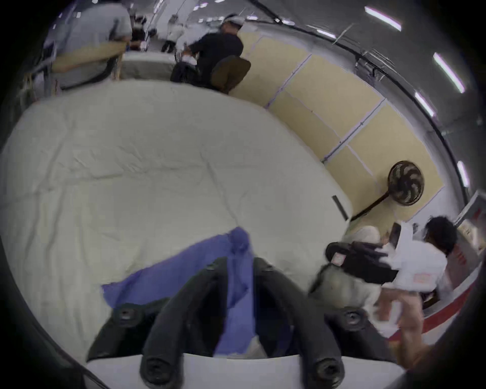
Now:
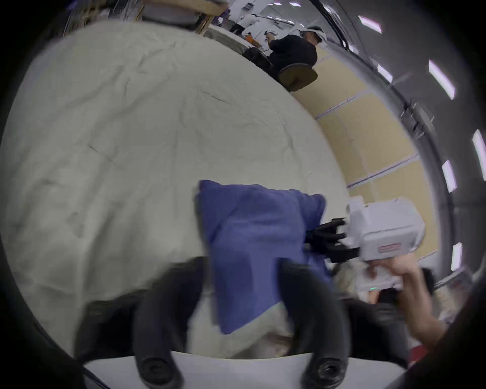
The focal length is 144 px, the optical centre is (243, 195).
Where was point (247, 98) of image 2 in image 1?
[145, 147]
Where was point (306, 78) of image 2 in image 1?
[239, 70]
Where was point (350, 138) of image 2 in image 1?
[309, 110]
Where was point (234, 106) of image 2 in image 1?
[125, 172]
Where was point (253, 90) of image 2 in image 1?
[157, 127]
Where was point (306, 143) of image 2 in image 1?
[241, 150]
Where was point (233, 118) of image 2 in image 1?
[122, 191]
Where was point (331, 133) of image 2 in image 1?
[288, 112]
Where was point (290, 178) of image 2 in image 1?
[205, 219]
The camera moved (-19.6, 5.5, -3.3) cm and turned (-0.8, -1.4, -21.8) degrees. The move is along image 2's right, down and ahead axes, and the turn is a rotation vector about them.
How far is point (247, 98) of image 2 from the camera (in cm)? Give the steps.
In image 1: (145, 147)
Lens distortion: too large to triangulate
Depth: about 34.5 cm
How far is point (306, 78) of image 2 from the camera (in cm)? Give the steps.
In image 1: (239, 70)
Lens distortion: too large to triangulate
Depth: about 104.1 cm
